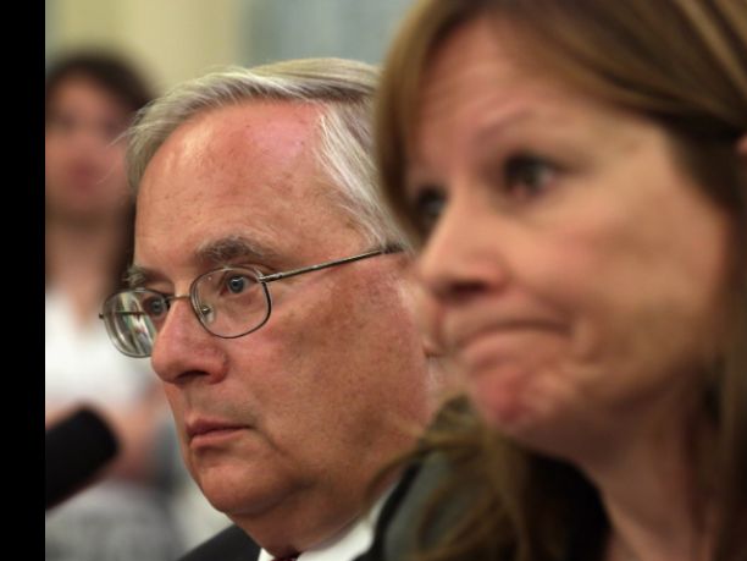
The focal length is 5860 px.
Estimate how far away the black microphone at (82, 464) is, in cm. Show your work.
Edge pixels: (92, 407), (47, 509)
True span across the view ≈ 5.7 cm
Span in the image = √((92 − 47)² + (509 − 407)²) = 111 px
Distance from the camera = focal length × true span ÷ span in the image = 5860 × 5.7 ÷ 111 = 300.9 cm
